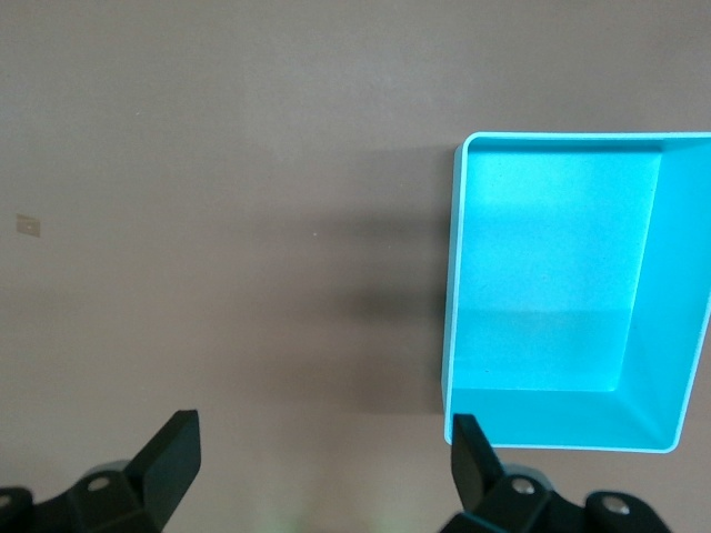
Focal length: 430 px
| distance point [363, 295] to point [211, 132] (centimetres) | 25 |
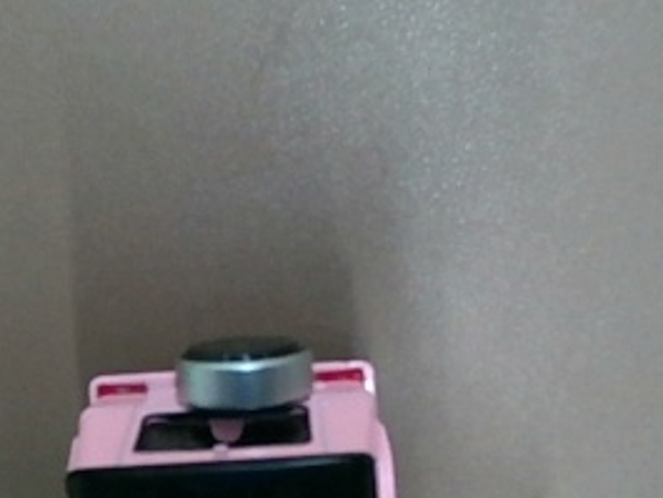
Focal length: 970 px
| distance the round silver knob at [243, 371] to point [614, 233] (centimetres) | 8 |
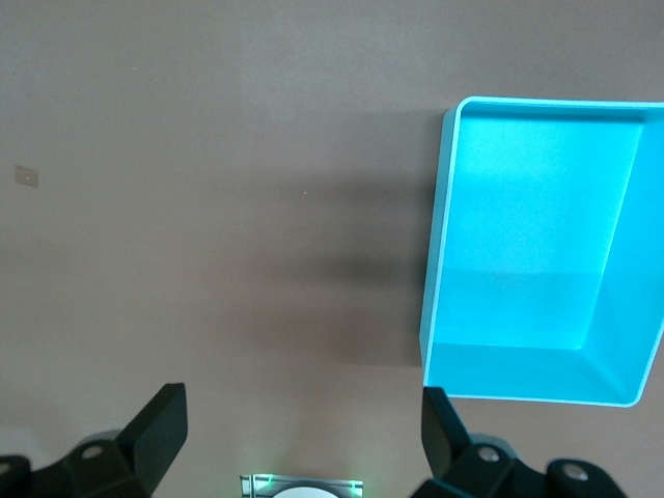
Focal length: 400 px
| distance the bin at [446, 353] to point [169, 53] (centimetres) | 49 |
